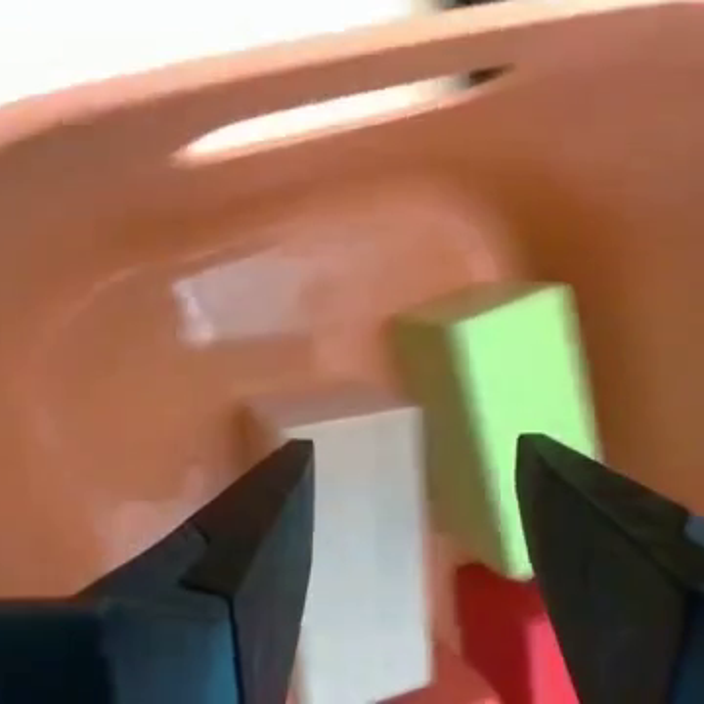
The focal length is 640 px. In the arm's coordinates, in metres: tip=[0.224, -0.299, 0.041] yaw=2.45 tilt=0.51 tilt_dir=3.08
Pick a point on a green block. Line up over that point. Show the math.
Green block: at (501, 423)
Spot straight below the gripper: (366, 445)
Offset right in the image: about 0.029 m
Offset up in the image: about 0.003 m
Image right, in the arm's axes = (cos(yaw), sin(yaw)) = (cos(2.45), sin(2.45)) = (-0.770, 0.638)
Image up, in the arm's axes = (-sin(yaw), cos(yaw)) = (-0.638, -0.770)
Move = offset right * image right + offset up * image up = 0.029 * (-0.770, 0.638) + 0.003 * (-0.638, -0.770) = (-0.024, 0.016) m
New position = tip + move = (0.224, -0.299) + (-0.024, 0.016) = (0.200, -0.283) m
Distance to move = sqrt((-0.024)^2 + 0.016^2) = 0.029 m
Lined up already (within 0.02 m)? 0.029 >= 0.02, so no
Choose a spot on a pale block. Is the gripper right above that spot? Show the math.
Pale block: at (354, 528)
Spot straight below the gripper: (366, 445)
Offset right in the image: about -0.002 m
Offset up in the image: about -0.016 m
Image right, in the arm's axes = (cos(yaw), sin(yaw)) = (cos(2.45), sin(2.45)) = (-0.770, 0.638)
Image up, in the arm's axes = (-sin(yaw), cos(yaw)) = (-0.638, -0.770)
Move = offset right * image right + offset up * image up = -0.002 * (-0.770, 0.638) + (-0.016) * (-0.638, -0.770) = (0.012, 0.011) m
New position = tip + move = (0.224, -0.299) + (0.012, 0.011) = (0.236, -0.288) m
Distance to move = sqrt(0.012^2 + 0.011^2) = 0.016 m
Lined up (within 0.02 m)? 0.016 < 0.02, so yes
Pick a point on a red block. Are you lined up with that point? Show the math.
Red block: at (511, 646)
Spot straight below the gripper: (366, 445)
Offset right in the image: about 0.039 m
Offset up in the image: about -0.051 m
Image right, in the arm's axes = (cos(yaw), sin(yaw)) = (cos(2.45), sin(2.45)) = (-0.770, 0.638)
Image up, in the arm's axes = (-sin(yaw), cos(yaw)) = (-0.638, -0.770)
Move = offset right * image right + offset up * image up = 0.039 * (-0.770, 0.638) + (-0.051) * (-0.638, -0.770) = (0.003, 0.064) m
New position = tip + move = (0.224, -0.299) + (0.003, 0.064) = (0.227, -0.235) m
Distance to move = sqrt(0.003^2 + 0.064^2) = 0.064 m
Lined up (within 0.02 m)? 0.064 >= 0.02, so no
